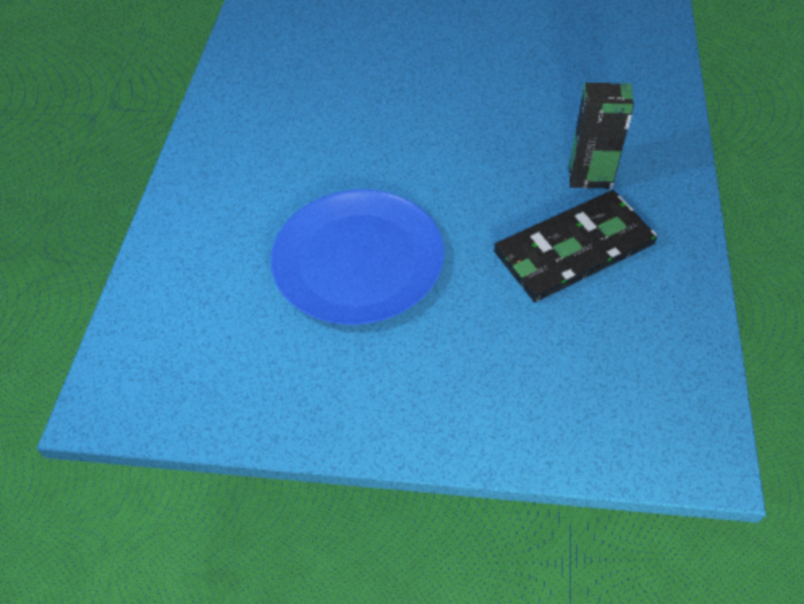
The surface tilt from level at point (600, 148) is 90 degrees.
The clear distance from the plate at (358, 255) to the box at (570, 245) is 7 centimetres.
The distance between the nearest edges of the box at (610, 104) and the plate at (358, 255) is 23 centimetres.
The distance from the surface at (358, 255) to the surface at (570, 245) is 30 centimetres.
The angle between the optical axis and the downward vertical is 36 degrees.
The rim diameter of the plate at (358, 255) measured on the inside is 24 centimetres.
